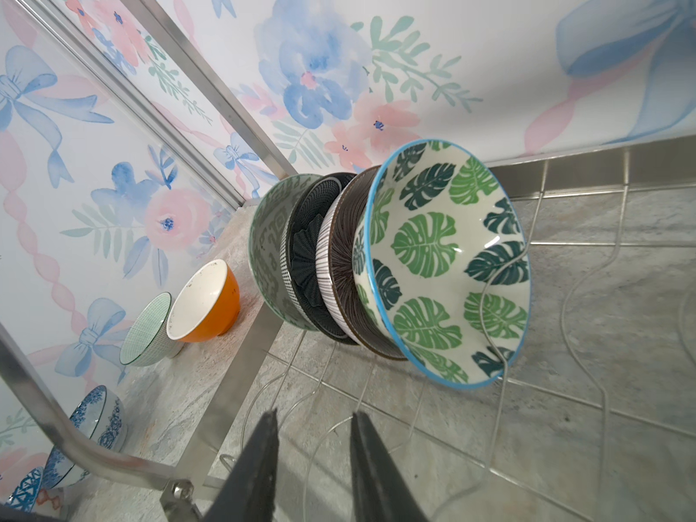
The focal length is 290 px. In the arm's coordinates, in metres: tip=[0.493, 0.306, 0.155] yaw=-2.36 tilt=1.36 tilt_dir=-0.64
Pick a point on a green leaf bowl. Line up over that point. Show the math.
Green leaf bowl: at (439, 262)
Spot straight below the gripper: (445, 506)
Offset right in the picture ≈ 0.053 m, after correcting for the viewing angle (in raw pixels, the point is left of the landing spot)
Offset up in the picture ≈ 0.113 m
Picture right, in the arm's axes = (cos(yaw), sin(yaw)) = (cos(-2.36), sin(-2.36)) = (-0.710, -0.704)
Picture up, in the arm's axes = (-sin(yaw), cos(yaw)) = (0.704, -0.710)
Move = offset right * picture right + offset up * picture up = 0.053 * (-0.710, -0.704) + 0.113 * (0.704, -0.710) = (0.042, -0.118) m
Target = tip + move = (0.493, 0.306) + (0.042, -0.118) = (0.535, 0.188) m
Length of the move = sqrt(0.042^2 + (-0.118)^2) = 0.125 m
Already lined up (within 0.02 m)? 0.125 >= 0.02, so no
